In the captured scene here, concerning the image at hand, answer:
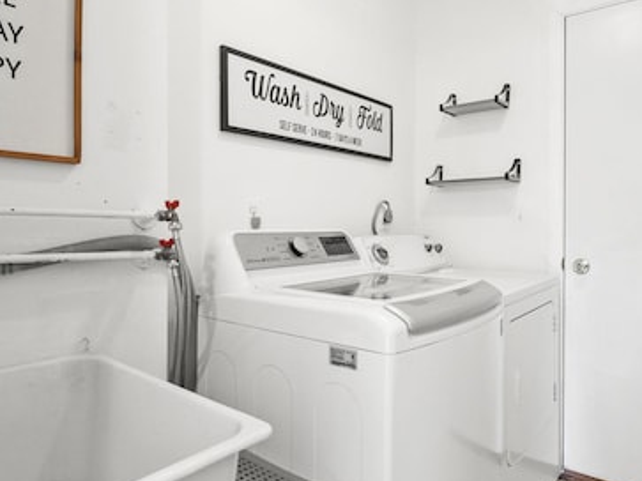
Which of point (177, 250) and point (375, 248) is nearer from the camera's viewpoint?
point (177, 250)

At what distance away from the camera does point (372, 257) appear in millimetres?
1889

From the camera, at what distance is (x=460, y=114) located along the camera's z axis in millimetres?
2512

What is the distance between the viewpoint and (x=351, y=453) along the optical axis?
3.45ft

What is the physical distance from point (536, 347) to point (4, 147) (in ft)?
6.19

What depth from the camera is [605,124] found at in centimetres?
208

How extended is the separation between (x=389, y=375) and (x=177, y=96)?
3.70 feet

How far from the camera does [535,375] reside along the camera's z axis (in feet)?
6.00

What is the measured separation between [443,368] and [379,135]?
5.02 ft

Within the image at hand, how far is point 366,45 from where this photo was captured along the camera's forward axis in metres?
2.32

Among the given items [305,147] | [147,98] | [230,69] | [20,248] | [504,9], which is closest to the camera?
[20,248]

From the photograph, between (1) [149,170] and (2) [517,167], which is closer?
(1) [149,170]

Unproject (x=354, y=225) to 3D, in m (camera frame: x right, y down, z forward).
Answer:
(0.17, -0.08, 2.26)

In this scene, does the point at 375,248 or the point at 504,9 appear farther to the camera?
the point at 504,9

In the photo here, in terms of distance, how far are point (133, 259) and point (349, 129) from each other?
1.27 m

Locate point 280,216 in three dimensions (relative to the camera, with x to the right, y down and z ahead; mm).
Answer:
(-165, -101, 1876)

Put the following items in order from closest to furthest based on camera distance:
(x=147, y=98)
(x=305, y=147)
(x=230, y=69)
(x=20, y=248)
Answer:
1. (x=20, y=248)
2. (x=147, y=98)
3. (x=230, y=69)
4. (x=305, y=147)

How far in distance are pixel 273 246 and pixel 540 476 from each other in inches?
57.8

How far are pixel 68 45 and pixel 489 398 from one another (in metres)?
1.48

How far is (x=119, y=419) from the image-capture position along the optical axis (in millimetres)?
1055

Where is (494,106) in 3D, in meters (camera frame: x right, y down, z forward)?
(0.90, -0.70, 2.34)

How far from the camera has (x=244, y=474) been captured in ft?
3.94

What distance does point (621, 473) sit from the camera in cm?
209
